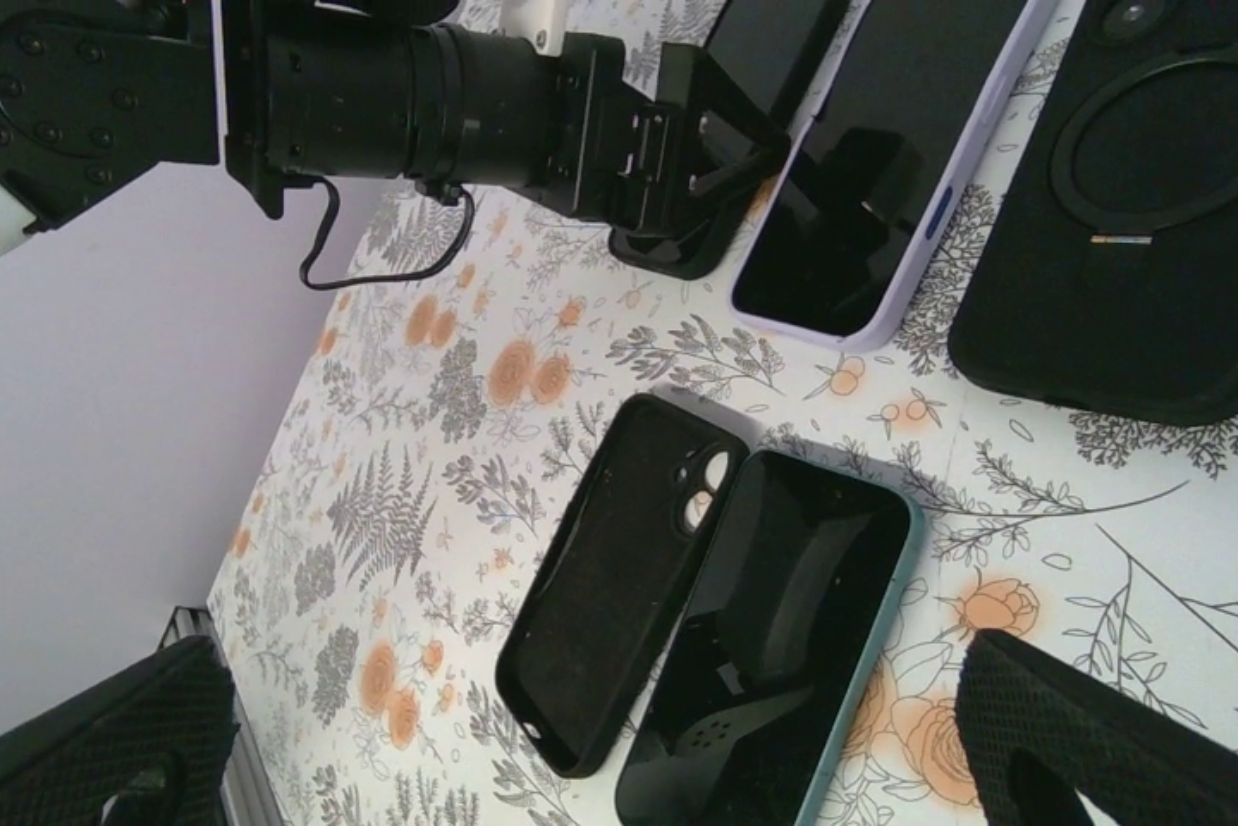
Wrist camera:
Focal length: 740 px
the phone case located at (626, 551) camera distance - 31 centimeters
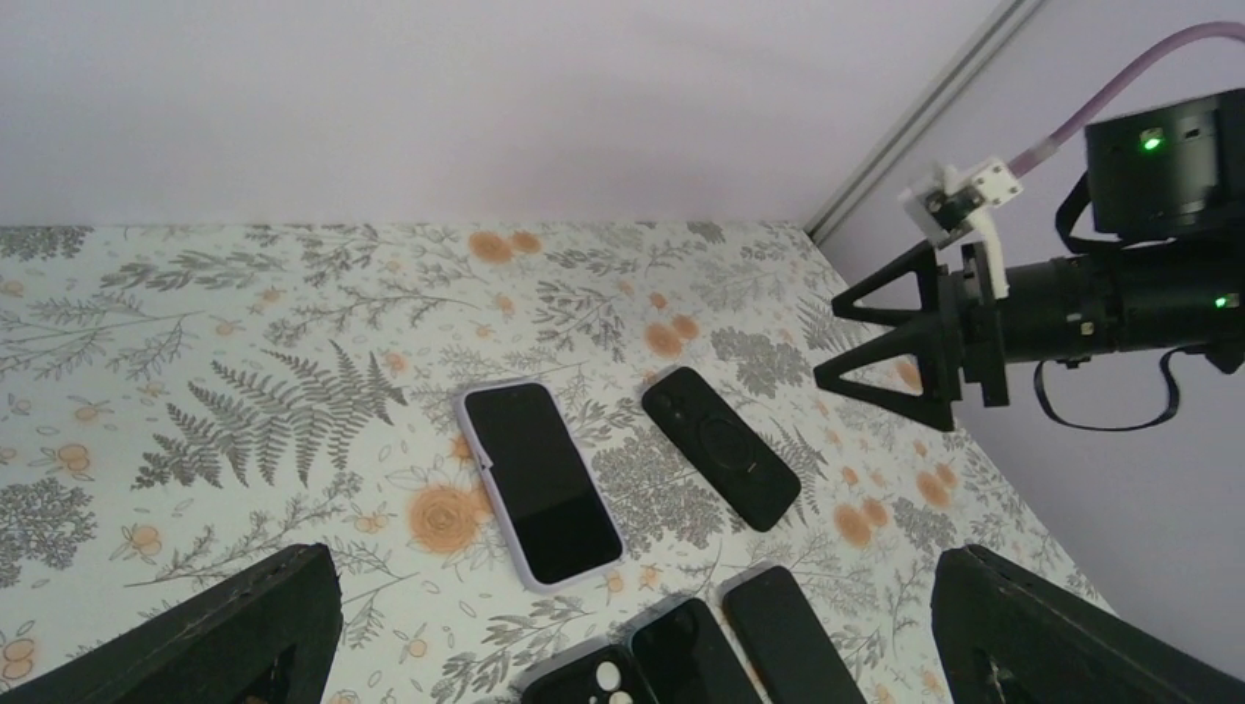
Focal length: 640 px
the phone located at (560, 527) camera distance - 42 centimeters
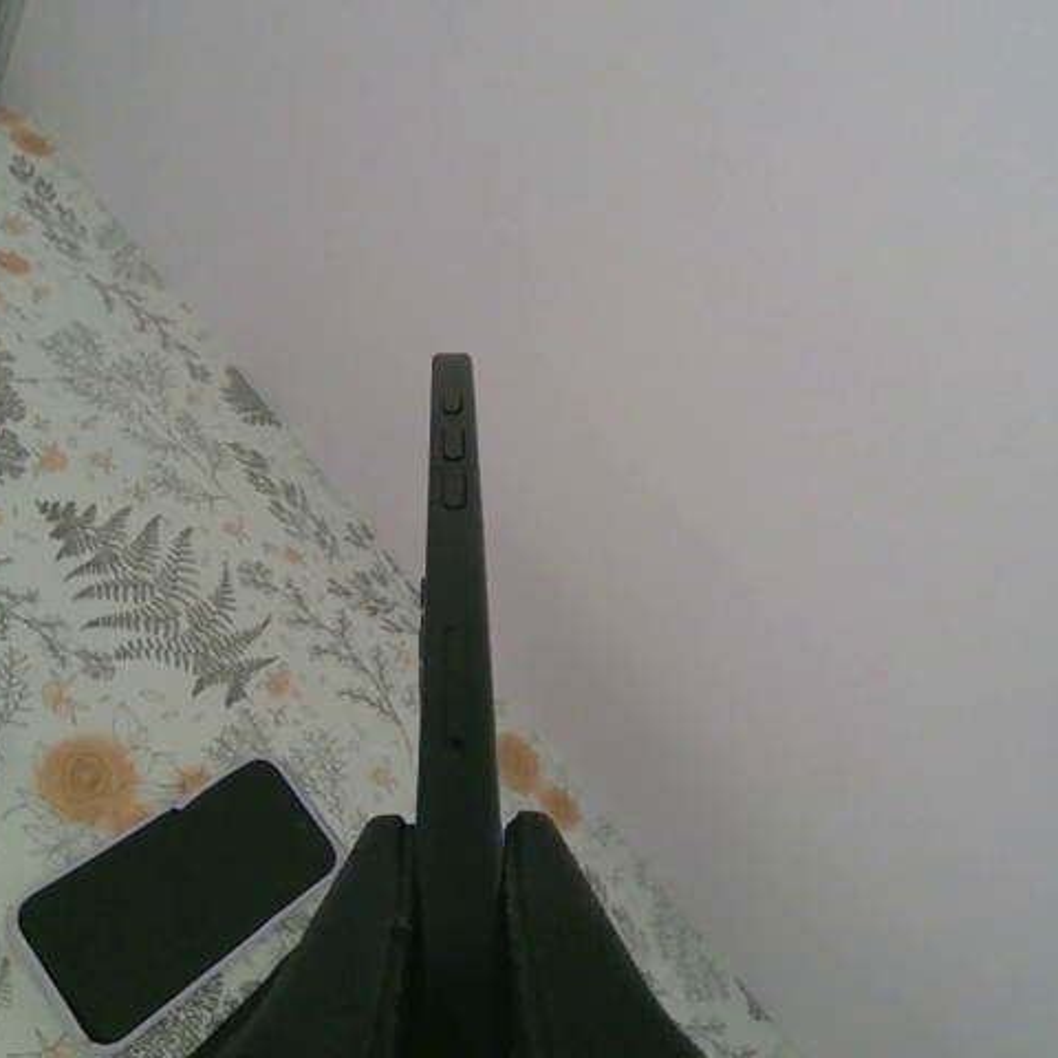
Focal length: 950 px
the phone located at (146, 915) camera distance - 41 centimeters
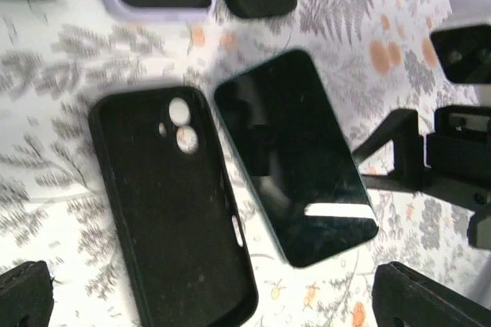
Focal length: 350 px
the phone case located at (168, 185) camera distance - 20 centimeters
